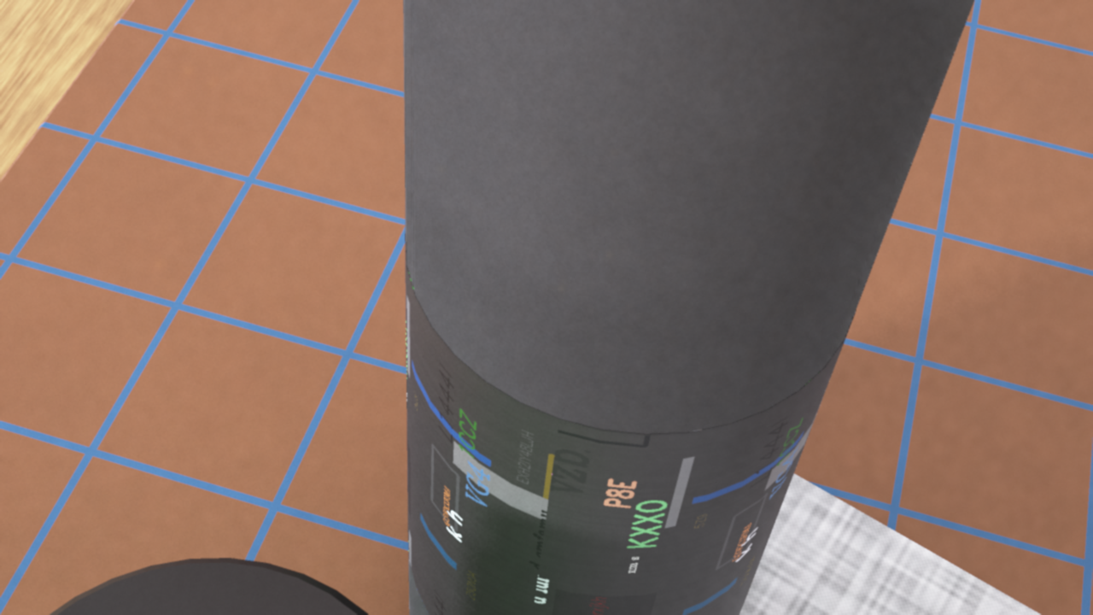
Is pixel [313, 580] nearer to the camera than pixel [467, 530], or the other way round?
pixel [313, 580]
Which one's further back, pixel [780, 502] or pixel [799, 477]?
pixel [799, 477]
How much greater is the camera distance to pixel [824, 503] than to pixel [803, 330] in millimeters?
186
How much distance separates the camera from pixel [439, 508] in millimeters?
311
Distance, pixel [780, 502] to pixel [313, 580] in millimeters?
109
